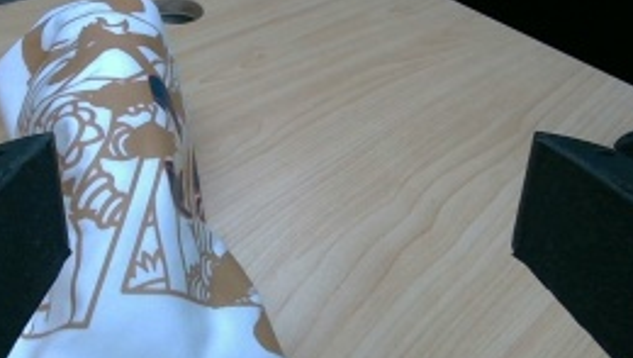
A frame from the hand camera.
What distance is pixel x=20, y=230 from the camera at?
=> 77 mm
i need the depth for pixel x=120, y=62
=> 233 mm
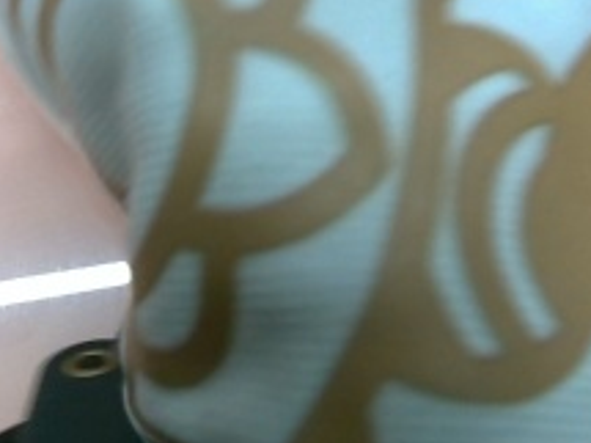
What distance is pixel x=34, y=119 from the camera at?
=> 134 mm
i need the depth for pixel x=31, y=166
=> 129 mm
